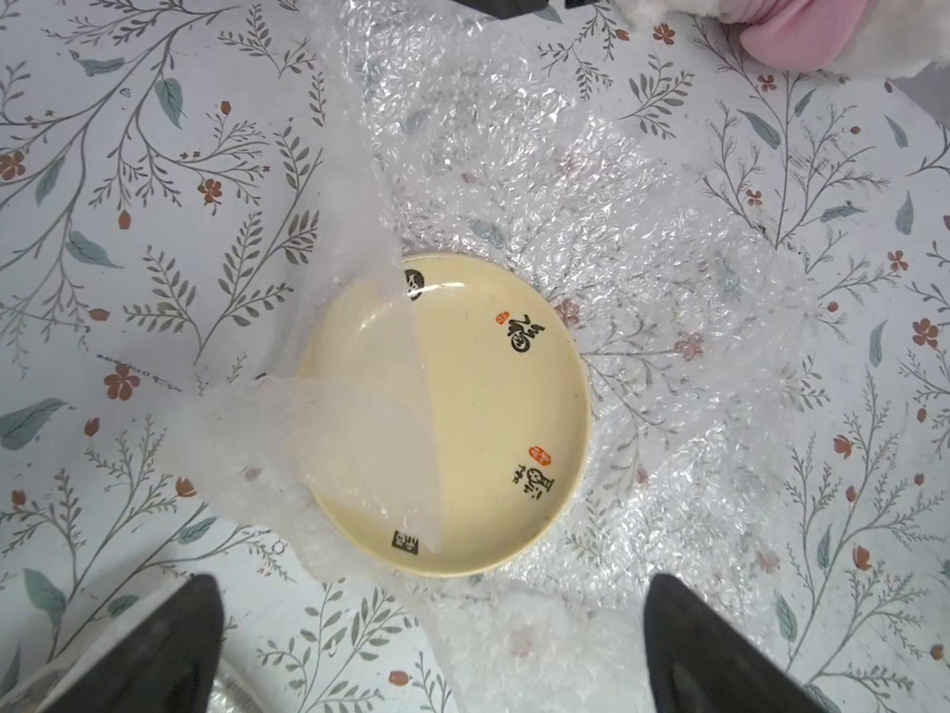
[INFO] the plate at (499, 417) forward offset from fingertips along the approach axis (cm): 14.3
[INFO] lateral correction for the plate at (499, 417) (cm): right by 3.1
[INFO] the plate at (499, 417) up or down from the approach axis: down
